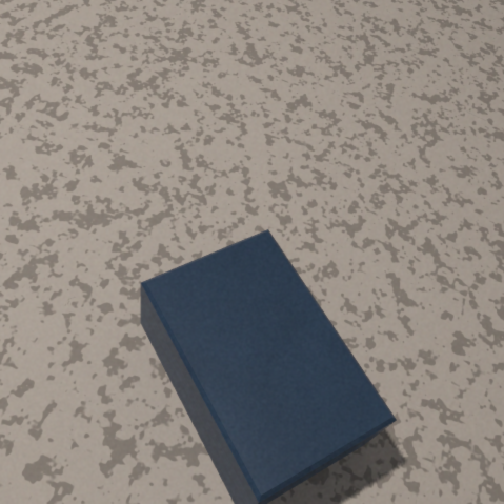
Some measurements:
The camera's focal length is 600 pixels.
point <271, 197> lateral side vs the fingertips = Right.
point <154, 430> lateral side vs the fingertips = Left.
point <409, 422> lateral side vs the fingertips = Right.
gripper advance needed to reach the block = 8 cm.
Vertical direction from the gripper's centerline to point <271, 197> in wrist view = Up.
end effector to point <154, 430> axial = 9 cm.
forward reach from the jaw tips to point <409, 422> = 10 cm.
